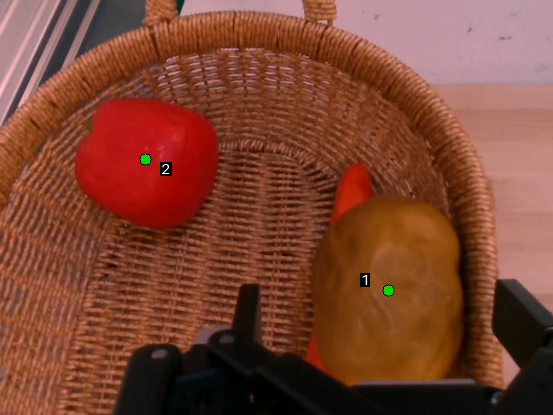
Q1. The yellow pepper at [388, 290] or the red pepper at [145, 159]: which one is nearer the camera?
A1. the yellow pepper

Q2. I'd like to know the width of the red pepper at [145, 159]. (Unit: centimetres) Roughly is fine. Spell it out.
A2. seven centimetres

